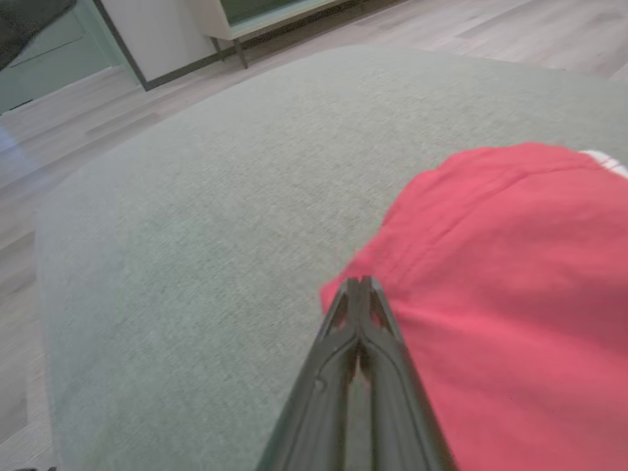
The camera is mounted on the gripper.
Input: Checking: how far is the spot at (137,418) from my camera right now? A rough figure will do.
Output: about 15 cm
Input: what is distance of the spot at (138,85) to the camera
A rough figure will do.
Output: about 211 cm
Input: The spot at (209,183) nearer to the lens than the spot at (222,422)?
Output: nope
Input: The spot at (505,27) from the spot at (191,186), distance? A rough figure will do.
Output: about 175 cm
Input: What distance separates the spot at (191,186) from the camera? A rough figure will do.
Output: about 27 cm
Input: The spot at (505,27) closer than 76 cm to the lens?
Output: nope
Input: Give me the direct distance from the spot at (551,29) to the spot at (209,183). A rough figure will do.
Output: about 173 cm
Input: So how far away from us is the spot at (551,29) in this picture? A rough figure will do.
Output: about 130 cm
